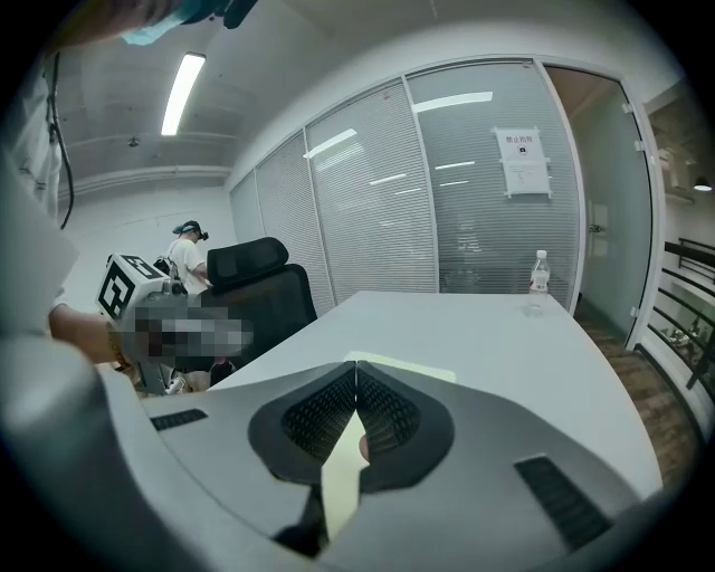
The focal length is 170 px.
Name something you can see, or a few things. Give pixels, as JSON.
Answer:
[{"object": "sheet", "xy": [415, 368]}]

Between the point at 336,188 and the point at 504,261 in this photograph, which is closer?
the point at 504,261

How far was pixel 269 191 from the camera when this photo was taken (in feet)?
6.302

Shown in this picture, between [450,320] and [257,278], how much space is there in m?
0.769

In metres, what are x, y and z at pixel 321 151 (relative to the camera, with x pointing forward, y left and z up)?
(1.400, 0.366, 1.291)

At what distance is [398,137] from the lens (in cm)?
104.7

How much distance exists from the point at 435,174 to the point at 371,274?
3.133 ft

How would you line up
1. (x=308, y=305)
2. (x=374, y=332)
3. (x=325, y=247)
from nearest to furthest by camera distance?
(x=374, y=332), (x=308, y=305), (x=325, y=247)

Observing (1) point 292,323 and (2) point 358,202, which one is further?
(2) point 358,202

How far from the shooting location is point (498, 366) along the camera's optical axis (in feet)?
1.008

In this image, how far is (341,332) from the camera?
0.602 m

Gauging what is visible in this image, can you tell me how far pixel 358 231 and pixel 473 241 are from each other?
3.049 ft

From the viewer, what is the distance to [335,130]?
125.8cm

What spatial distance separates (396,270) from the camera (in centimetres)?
140.4

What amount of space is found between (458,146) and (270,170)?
210.6cm

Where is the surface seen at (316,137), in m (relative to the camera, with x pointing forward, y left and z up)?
(1.374, 0.420, 1.458)

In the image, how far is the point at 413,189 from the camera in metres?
1.128

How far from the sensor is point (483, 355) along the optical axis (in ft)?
1.168
